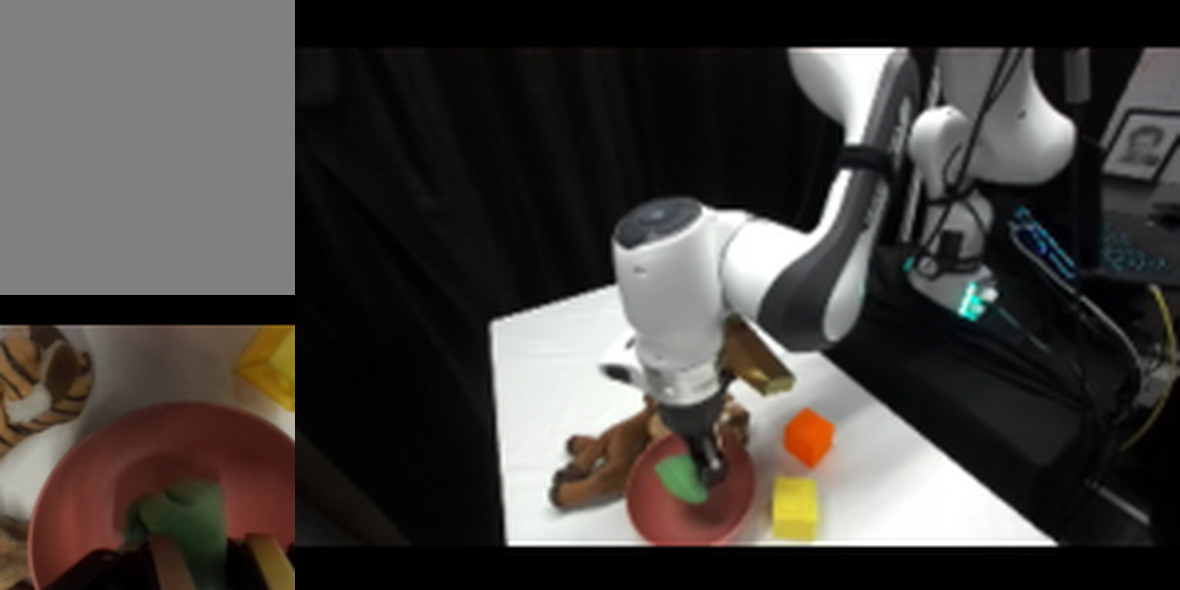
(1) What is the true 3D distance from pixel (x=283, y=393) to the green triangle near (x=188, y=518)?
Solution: ~4.7 inches
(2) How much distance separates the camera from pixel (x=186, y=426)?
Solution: ~7.4 inches
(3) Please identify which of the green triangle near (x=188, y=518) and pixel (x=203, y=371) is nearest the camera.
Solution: The green triangle near (x=188, y=518)
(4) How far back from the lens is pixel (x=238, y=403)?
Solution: ~8.9 inches
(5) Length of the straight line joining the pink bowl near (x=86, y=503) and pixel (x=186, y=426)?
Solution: ~3.4 inches
